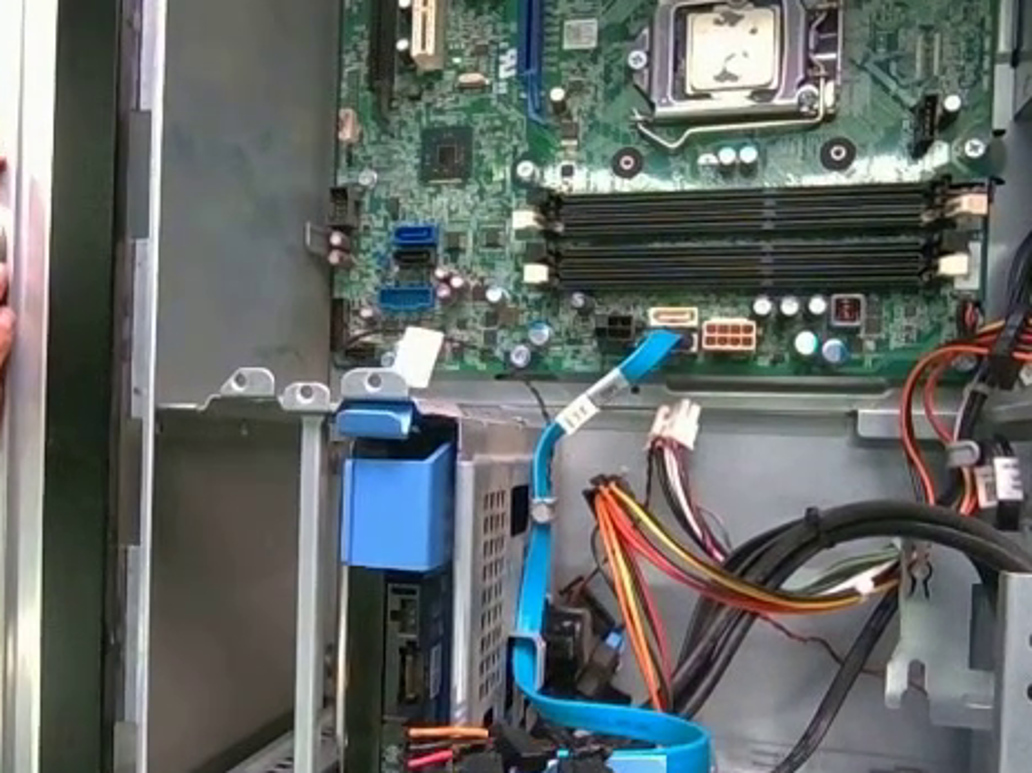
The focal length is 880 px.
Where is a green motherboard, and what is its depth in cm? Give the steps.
Location: (627, 119)
Edge pixels: (339, 143), (990, 143)
Size in the image = 990 - 339 = 651 px
Physical size ≈ 24.4 cm
Distance = focal length × physical size / size in the image = 880 × 24.4 / 651 = 33.0 cm
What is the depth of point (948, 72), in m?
0.31
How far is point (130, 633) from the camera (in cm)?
22.2
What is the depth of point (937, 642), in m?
0.27
